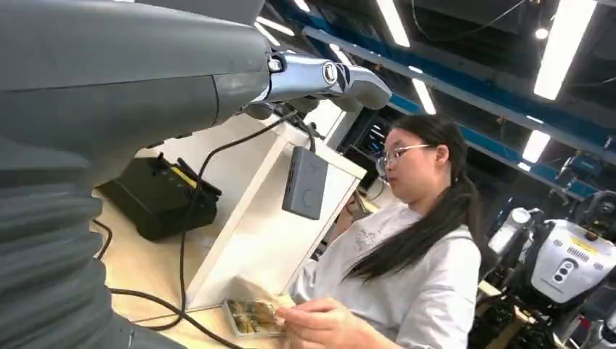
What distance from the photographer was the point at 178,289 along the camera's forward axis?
1.342 feet

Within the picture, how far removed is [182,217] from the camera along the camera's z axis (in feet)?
1.714
